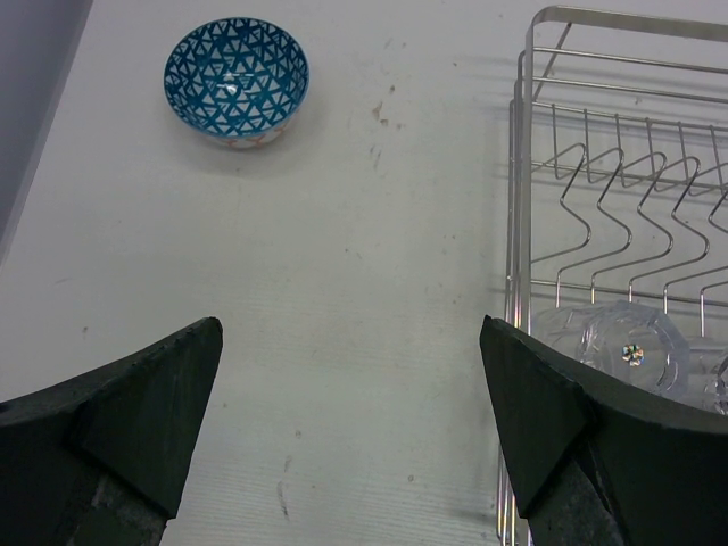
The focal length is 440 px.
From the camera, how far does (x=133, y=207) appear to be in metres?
0.384

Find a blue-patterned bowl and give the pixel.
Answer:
(237,80)

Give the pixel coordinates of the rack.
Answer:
[519,205]

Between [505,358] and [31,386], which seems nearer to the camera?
[505,358]

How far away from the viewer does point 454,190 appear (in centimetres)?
40.2

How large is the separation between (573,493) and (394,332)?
0.915 ft

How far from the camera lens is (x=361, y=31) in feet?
1.452

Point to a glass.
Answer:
[620, 341]

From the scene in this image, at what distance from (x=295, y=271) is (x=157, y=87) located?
0.227 m

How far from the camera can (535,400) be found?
10.7 cm

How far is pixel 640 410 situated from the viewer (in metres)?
0.075

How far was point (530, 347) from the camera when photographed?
114 millimetres

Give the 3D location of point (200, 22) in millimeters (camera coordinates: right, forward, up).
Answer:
(-170, 437, 253)

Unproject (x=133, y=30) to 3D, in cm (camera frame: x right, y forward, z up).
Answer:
(-23.3, 43.1, 24.2)

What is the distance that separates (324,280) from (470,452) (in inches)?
7.08

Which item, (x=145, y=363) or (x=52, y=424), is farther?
(x=145, y=363)

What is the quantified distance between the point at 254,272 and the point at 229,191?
7.9 centimetres

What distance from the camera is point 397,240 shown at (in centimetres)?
38.7

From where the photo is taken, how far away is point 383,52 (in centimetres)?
43.7

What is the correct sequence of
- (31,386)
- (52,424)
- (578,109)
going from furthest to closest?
(578,109)
(31,386)
(52,424)
